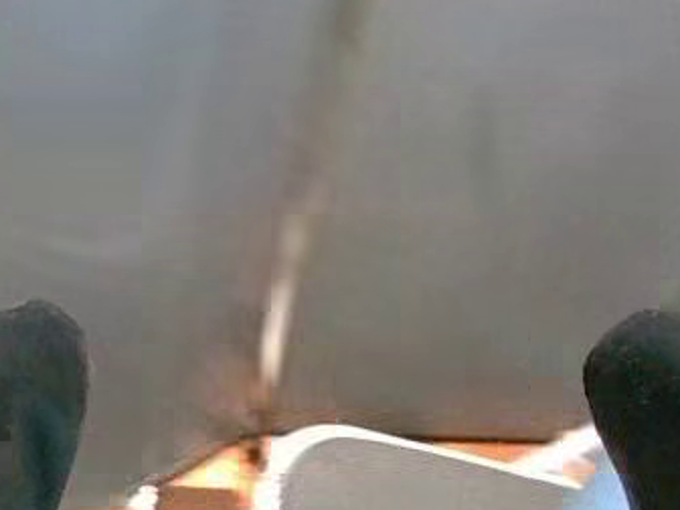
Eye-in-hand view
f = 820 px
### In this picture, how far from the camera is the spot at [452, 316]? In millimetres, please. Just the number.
813

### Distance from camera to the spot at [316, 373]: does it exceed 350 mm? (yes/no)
Yes

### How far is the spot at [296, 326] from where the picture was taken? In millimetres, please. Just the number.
794

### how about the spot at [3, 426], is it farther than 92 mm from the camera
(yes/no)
No

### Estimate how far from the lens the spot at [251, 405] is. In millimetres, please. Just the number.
846

